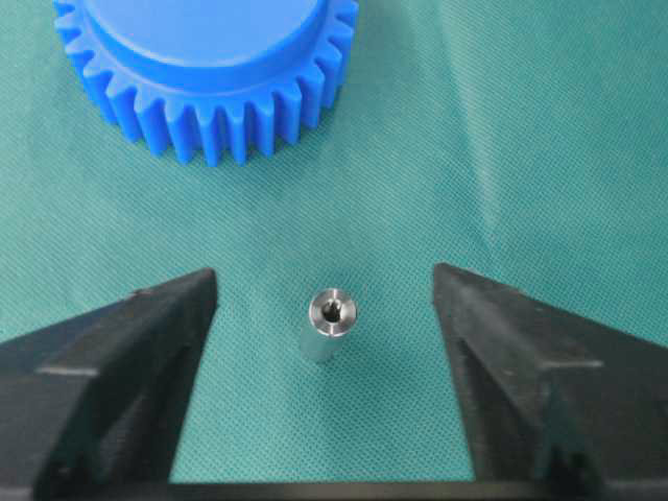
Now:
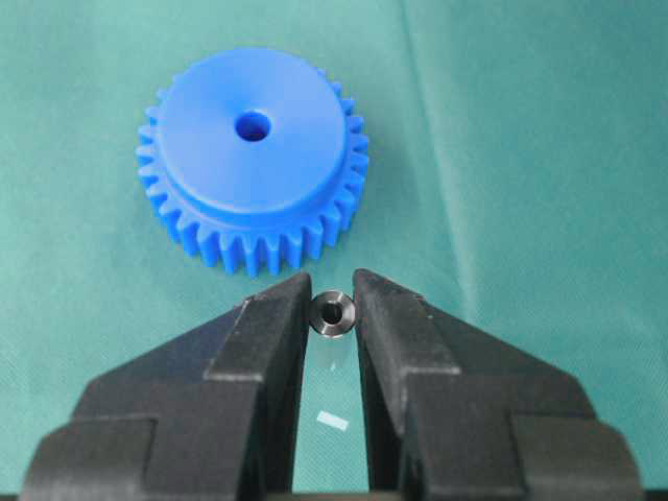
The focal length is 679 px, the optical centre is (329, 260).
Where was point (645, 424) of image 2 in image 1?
out of view
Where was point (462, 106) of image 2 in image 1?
out of view
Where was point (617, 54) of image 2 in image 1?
out of view
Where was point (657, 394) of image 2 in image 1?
out of view
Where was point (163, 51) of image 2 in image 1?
out of view
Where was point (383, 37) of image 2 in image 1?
out of view
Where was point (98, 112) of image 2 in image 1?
out of view
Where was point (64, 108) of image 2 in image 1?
out of view
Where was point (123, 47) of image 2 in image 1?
out of view
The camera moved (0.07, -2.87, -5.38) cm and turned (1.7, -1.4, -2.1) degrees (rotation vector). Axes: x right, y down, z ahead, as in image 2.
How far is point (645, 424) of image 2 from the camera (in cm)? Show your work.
Same point in image 1: out of view, so can't triangulate
Depth ≈ 24.6 cm
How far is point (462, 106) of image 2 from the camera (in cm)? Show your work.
Same point in image 1: out of view, so can't triangulate
Depth ≈ 28.8 cm
